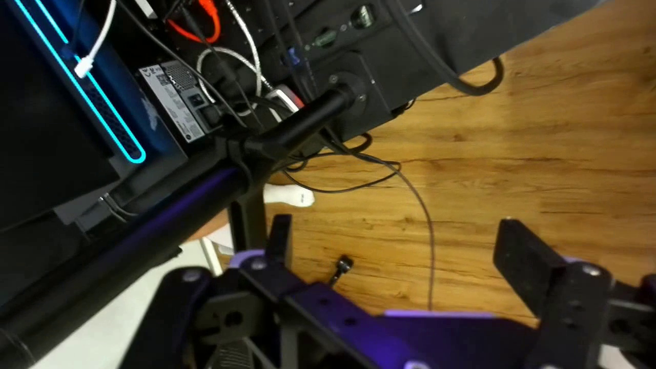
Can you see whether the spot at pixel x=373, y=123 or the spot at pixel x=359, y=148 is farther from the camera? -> spot at pixel x=359, y=148
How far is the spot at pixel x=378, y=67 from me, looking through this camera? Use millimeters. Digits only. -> 396
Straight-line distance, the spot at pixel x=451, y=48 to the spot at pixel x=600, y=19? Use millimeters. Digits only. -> 746
